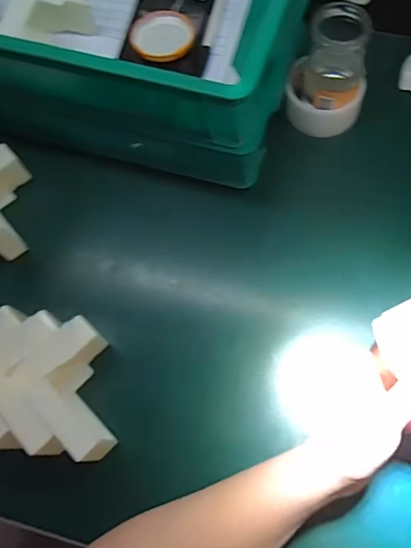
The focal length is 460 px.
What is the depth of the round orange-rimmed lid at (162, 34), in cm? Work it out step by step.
Edges: (128, 36), (195, 36)
Actual size ≈ 6.5 cm
Size in pixels = 195 − 128 = 67 px
Depth = focal length × actual size ÷ size in pixels = 460 × 6.5 ÷ 67 = 44.6 cm
